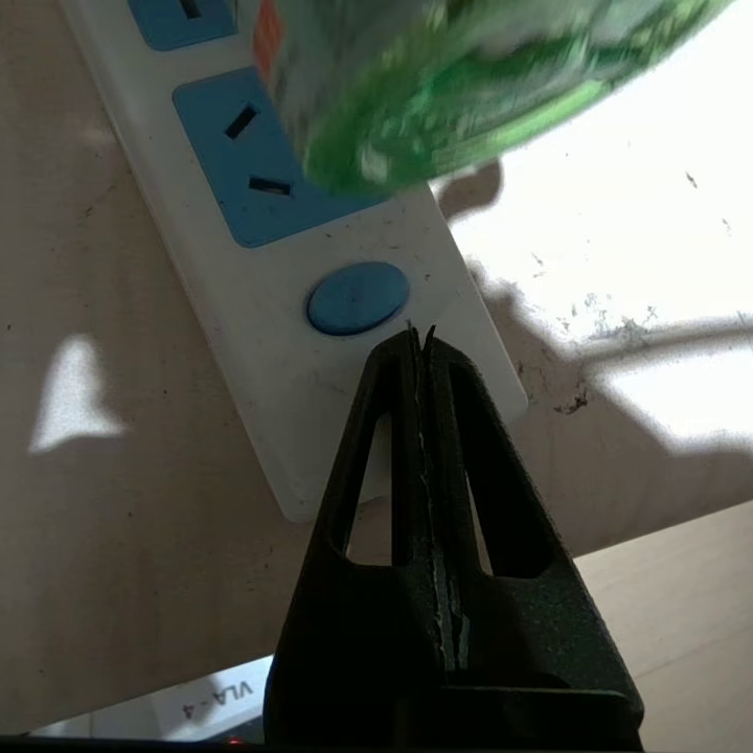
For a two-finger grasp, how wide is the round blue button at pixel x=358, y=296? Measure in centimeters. 1.4 centimeters
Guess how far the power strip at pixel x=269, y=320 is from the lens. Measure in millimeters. 137 millimeters
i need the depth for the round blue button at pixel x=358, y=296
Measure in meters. 0.144 meters
